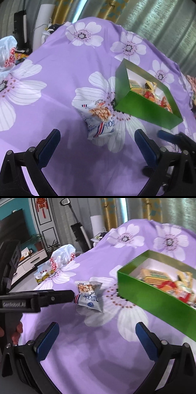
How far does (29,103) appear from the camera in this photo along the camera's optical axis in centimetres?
13.3

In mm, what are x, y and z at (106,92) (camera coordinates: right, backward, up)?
(22, -231, 14)

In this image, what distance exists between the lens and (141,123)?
0.218 meters

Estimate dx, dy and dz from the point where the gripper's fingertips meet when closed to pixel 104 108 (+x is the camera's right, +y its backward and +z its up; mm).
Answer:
(13, -41, 22)

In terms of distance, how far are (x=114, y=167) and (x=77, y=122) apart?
0.102 meters

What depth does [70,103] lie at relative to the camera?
0.564ft

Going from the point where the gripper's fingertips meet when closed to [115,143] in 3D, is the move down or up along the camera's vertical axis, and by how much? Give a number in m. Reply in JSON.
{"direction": "down", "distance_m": 0.041}

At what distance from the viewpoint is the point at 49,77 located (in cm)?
19.0

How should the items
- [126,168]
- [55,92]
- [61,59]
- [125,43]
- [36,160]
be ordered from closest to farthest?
1. [36,160]
2. [126,168]
3. [55,92]
4. [61,59]
5. [125,43]

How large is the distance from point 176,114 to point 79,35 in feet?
1.896

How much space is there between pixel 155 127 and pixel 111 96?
162 mm

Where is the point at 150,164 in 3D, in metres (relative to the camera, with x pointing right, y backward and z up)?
(0.048, -0.058, -0.059)

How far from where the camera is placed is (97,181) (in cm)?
9.5

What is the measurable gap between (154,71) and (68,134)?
0.585 m

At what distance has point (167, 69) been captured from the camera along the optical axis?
47.7cm

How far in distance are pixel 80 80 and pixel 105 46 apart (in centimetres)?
35.0

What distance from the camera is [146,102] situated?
18.1 centimetres

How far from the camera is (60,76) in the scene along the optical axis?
212mm

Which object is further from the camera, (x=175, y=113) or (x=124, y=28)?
(x=124, y=28)

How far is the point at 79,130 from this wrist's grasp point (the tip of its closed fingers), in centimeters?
3.6

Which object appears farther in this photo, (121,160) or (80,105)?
(80,105)

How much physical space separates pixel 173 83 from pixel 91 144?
66.4cm

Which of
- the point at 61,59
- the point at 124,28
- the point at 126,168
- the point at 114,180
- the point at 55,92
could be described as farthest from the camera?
the point at 124,28

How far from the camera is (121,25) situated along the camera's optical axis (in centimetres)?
66.8

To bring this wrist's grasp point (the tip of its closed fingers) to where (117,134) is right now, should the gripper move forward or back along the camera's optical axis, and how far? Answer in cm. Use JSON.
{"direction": "forward", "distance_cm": 4.0}

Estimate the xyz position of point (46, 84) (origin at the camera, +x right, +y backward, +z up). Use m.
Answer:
(-0.111, -0.174, 0.031)

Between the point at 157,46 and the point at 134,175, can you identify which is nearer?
the point at 134,175
